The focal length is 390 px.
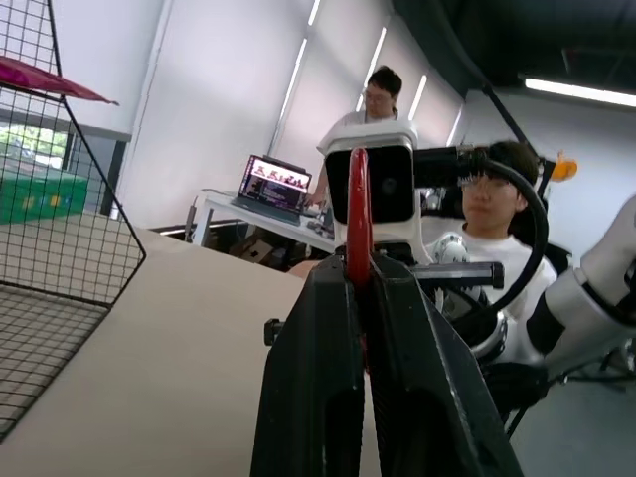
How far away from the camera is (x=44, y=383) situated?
28.4cm

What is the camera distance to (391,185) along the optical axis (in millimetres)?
180

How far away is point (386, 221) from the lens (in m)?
0.19

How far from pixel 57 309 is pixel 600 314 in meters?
0.47

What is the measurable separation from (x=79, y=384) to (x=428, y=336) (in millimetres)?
317

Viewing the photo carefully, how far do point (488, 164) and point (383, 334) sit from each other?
143mm

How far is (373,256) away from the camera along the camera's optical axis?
0.284ft

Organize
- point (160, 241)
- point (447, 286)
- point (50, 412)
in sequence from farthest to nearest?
1. point (160, 241)
2. point (50, 412)
3. point (447, 286)

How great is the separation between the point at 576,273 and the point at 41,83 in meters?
0.42

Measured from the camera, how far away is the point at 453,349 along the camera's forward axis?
6.5 centimetres

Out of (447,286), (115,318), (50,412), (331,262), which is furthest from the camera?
(115,318)

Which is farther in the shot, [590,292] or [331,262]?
[590,292]

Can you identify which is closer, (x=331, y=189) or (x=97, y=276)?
(x=331, y=189)

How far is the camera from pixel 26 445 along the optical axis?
0.23 m

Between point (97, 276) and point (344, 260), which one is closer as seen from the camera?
point (344, 260)

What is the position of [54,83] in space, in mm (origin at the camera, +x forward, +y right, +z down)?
(298, -202, -120)

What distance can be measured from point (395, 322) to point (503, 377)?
0.32 meters

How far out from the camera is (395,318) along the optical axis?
0.220ft

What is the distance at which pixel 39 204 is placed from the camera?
588 millimetres

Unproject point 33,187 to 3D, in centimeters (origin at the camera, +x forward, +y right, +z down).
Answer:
(57.0, -41.6, -7.7)

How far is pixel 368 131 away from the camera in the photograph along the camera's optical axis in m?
0.17

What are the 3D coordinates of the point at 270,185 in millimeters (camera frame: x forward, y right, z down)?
(1765, -210, -245)

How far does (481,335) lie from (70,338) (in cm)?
34.5
